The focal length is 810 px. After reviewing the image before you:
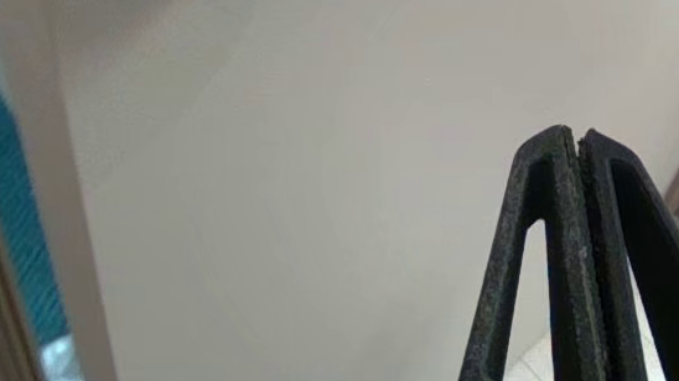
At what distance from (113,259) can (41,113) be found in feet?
0.276

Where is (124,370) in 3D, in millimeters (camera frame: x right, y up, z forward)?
(-109, -93, 451)

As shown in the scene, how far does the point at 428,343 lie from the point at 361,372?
105 mm

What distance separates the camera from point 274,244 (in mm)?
479

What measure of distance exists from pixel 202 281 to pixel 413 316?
31.3 cm

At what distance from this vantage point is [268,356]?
57.1 centimetres

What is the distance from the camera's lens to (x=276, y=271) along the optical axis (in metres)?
0.502

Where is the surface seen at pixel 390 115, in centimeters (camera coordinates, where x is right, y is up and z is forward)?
(3.0, 4.4, 48.1)

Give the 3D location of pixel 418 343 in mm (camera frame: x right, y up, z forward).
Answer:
(74, -144, 774)

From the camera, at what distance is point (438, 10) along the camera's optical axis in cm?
44.1

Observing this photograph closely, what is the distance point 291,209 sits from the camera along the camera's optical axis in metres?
0.468

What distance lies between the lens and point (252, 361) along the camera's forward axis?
557 millimetres

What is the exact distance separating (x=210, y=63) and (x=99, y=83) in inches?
1.87

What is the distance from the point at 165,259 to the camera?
41.1cm

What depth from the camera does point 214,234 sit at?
1.408 feet

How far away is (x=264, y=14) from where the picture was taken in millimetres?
343

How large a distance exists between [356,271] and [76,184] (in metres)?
0.274
